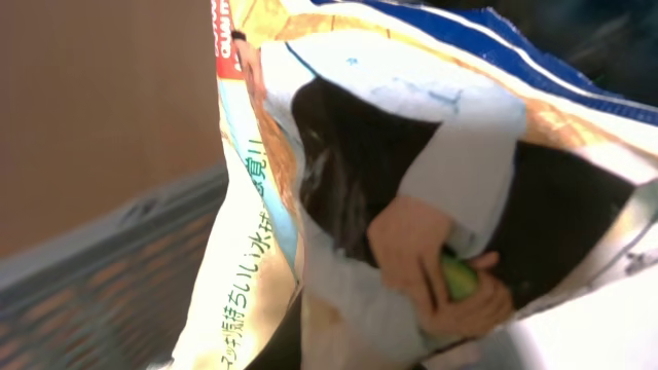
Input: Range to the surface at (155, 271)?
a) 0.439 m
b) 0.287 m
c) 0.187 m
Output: b
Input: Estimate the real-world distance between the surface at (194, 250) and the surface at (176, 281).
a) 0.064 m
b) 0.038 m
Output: b
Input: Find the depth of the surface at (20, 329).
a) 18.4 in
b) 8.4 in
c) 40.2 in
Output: b
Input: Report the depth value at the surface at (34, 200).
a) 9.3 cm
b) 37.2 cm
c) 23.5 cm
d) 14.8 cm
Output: b
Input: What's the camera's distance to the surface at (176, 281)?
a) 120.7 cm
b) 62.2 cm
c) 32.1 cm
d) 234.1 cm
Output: c
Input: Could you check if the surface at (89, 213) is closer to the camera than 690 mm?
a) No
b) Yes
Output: b
